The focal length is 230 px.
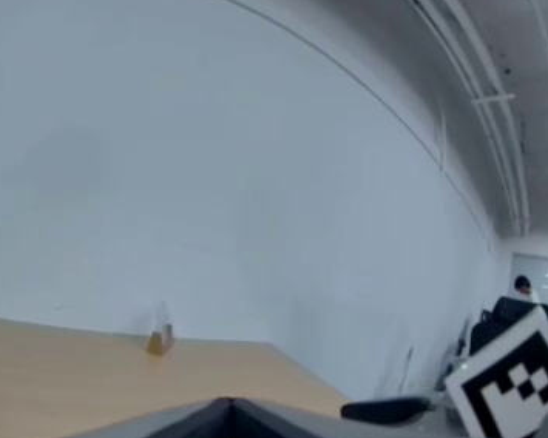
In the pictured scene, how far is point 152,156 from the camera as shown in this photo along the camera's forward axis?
627 millimetres

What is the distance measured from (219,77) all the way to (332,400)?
1.031m

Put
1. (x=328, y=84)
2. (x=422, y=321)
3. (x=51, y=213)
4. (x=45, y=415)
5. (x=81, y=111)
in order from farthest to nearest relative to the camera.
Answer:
(x=422, y=321) → (x=328, y=84) → (x=81, y=111) → (x=51, y=213) → (x=45, y=415)

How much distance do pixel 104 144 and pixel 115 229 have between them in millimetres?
246

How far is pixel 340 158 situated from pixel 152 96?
790 millimetres

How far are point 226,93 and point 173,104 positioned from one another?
0.194 metres

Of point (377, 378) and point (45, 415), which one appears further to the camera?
point (377, 378)

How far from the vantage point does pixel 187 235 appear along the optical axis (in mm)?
658

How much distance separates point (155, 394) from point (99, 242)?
42.6 cm

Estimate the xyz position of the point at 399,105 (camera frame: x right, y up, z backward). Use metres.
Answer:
(0.837, 0.775, -1.541)

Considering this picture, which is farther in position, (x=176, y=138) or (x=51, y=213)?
(x=176, y=138)

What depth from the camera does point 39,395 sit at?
16.3 centimetres

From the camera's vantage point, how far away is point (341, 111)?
114.7cm

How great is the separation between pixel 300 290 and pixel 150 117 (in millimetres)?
786

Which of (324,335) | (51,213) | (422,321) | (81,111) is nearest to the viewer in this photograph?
(51,213)

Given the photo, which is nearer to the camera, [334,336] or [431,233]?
[334,336]

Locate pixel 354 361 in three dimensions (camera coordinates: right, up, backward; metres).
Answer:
(0.462, -0.718, -1.085)

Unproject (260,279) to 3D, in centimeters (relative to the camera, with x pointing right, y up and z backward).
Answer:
(-4.3, -20.7, -78.6)

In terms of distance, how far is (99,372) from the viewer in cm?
28.8

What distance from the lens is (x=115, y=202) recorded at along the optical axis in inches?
21.64

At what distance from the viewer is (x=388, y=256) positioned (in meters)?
1.281

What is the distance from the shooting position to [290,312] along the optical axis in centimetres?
85.3

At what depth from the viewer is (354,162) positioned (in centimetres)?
115.1
